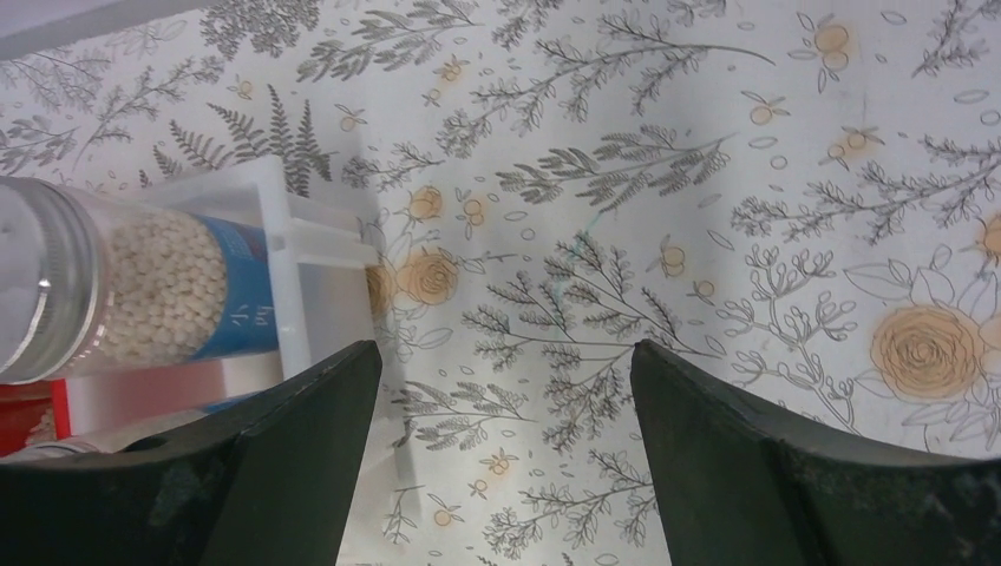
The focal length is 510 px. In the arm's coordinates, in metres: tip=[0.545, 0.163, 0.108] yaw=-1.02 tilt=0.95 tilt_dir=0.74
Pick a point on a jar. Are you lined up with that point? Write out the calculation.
Jar: pixel (137, 280)
Where the gripper would land if lowered vertically: (559, 337)
Offset right in the image ~ -0.110 m
Offset up in the image ~ 0.022 m
Image right, in the arm's axes = (cos(yaw), sin(yaw)) = (cos(-1.02), sin(-1.02)) = (0.523, -0.852)
Image up, in the arm's axes = (-sin(yaw), cos(yaw)) = (0.852, 0.523)
Move = offset right * image right + offset up * image up = -0.110 * (0.523, -0.852) + 0.022 * (0.852, 0.523) = (-0.039, 0.105) m
New position = tip + move = (0.545, 0.163) + (-0.039, 0.105) = (0.506, 0.268) m
Distance to move = sqrt((-0.039)**2 + 0.105**2) = 0.112 m
Lined up (within 0.02 m)? 0.112 >= 0.02, so no
